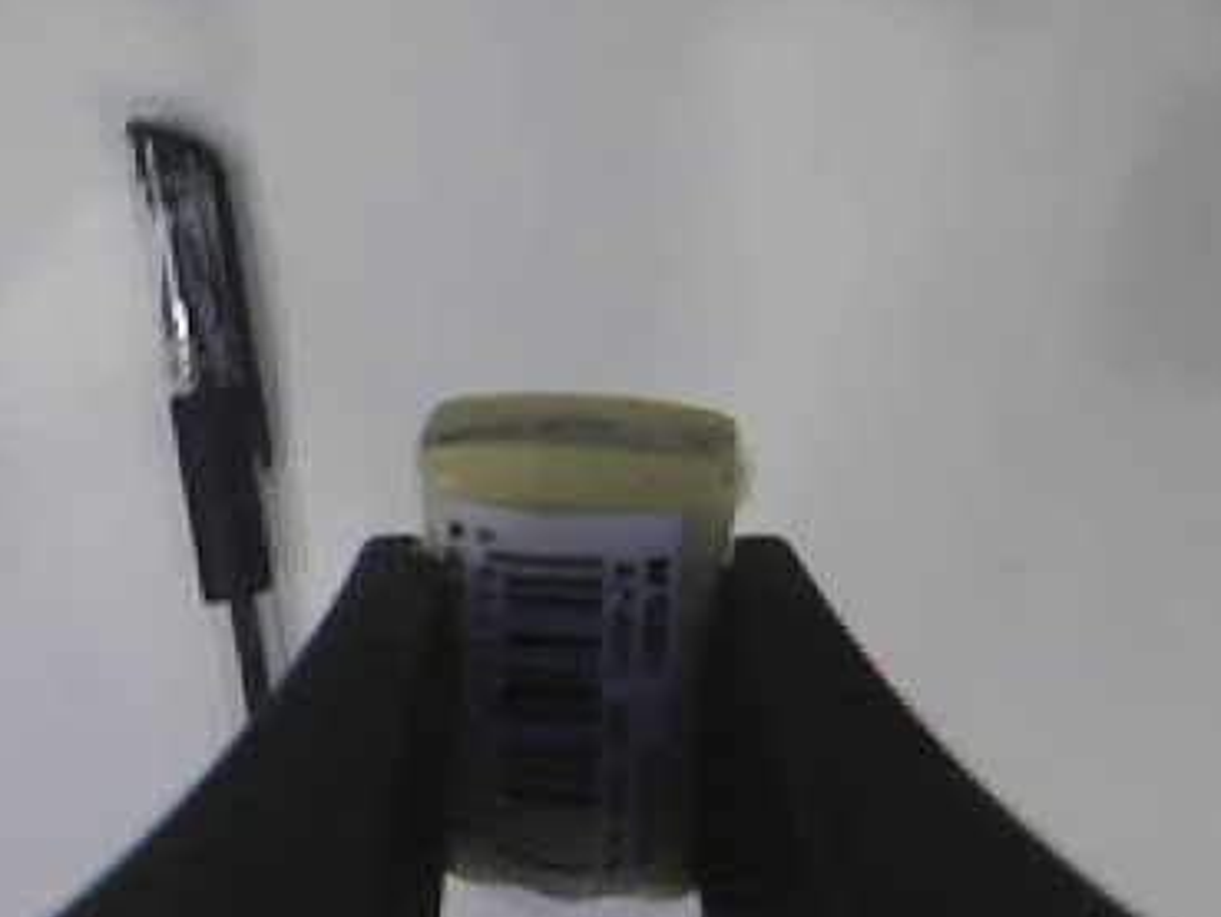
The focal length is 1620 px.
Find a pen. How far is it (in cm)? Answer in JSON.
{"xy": [213, 355], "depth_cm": 23.3}
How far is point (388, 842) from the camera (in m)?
0.08
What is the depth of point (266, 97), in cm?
23.8
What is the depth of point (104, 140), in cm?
23.9
